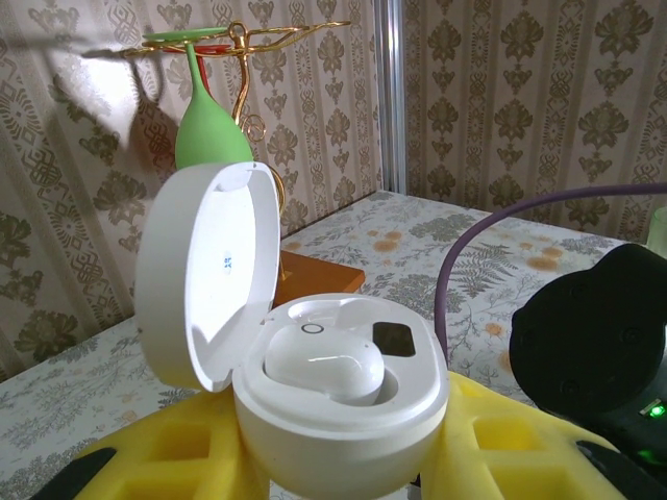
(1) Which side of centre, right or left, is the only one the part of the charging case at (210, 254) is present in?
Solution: left
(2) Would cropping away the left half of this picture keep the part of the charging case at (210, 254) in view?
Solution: no
